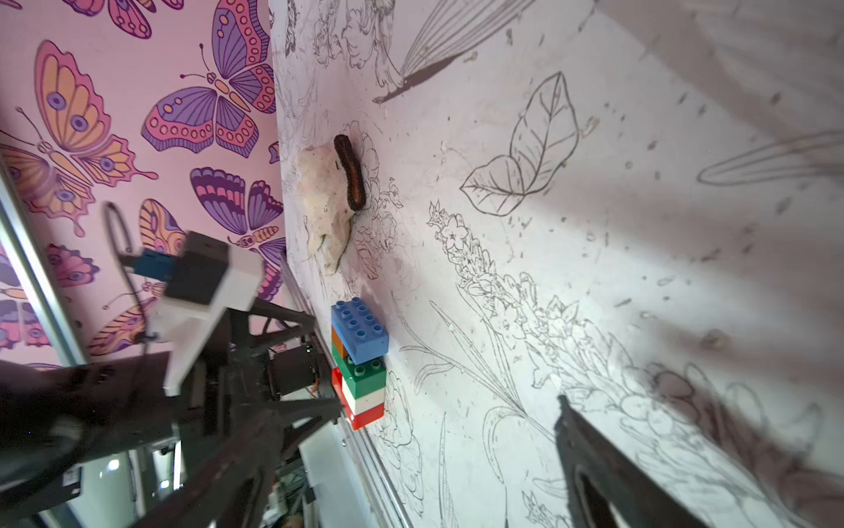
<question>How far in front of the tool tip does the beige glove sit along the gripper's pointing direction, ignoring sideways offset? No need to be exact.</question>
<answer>0.25 m</answer>
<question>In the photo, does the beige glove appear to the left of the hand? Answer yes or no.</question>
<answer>yes</answer>
